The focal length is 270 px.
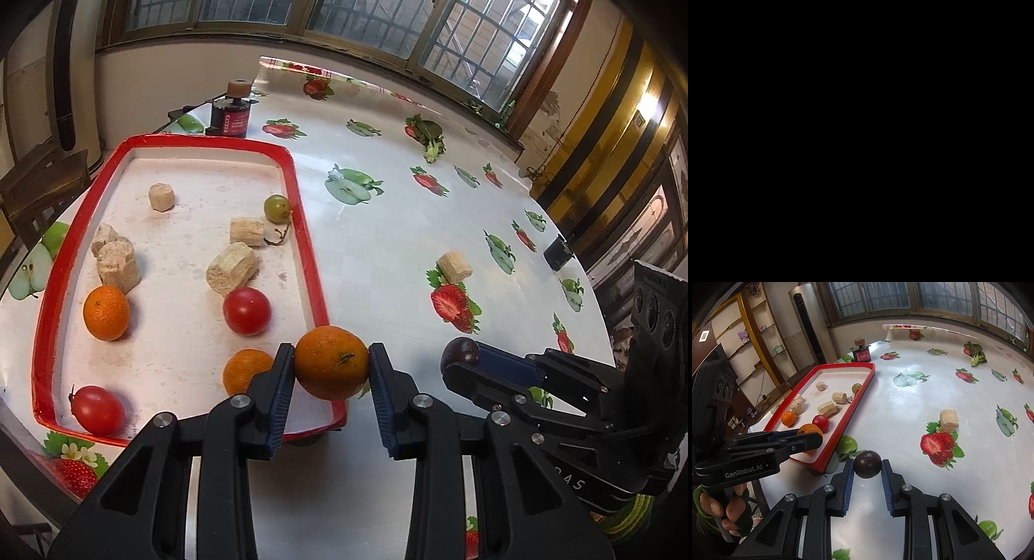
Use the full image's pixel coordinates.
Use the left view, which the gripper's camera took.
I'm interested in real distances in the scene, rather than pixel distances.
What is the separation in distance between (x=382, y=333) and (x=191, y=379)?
14.8 centimetres

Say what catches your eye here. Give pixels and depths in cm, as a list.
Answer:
- red tray [307,263]: 20.4 cm
- black cup [557,257]: 41.9 cm
- green grape [277,208]: 23.1 cm
- small dark jar [227,117]: 28.8 cm
- orange [331,363]: 10.6 cm

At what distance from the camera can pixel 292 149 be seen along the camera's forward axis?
34.9 cm

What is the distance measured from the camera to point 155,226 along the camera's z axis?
0.639 ft

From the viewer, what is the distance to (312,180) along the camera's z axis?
0.31 meters

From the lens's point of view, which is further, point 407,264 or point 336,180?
point 336,180

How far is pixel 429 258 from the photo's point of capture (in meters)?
0.29

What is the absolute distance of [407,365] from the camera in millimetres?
201

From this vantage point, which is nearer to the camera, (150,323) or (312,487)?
(312,487)

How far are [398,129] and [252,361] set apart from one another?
62.7 centimetres

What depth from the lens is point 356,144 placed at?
0.42 m

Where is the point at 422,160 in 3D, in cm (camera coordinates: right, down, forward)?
(19.0, -25.2, 48.5)

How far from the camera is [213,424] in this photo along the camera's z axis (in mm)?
65

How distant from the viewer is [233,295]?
0.16m

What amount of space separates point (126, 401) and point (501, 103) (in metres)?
1.88

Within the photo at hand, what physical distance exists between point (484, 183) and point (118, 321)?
0.74 meters

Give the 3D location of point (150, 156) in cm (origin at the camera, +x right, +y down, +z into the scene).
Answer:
(-21.4, -14.9, 23.6)

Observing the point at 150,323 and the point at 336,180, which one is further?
the point at 336,180
